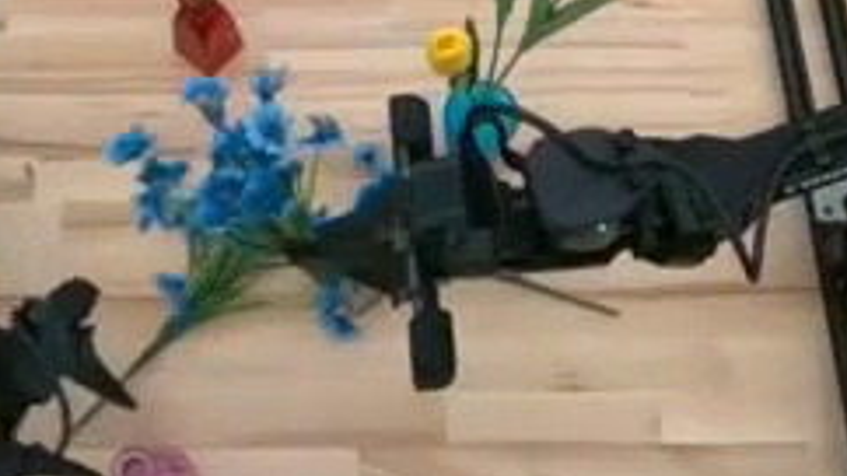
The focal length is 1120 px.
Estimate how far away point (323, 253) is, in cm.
71.2
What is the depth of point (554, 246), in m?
0.696
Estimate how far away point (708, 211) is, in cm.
69.0
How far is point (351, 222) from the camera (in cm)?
71.8
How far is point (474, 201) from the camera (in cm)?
66.3
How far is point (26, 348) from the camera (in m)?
0.786
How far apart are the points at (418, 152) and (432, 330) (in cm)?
12.7
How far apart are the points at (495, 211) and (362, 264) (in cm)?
9.0
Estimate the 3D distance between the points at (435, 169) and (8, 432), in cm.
39.2
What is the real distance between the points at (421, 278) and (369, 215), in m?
0.052
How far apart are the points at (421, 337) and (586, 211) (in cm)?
12.6
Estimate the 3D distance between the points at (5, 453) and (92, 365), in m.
0.096
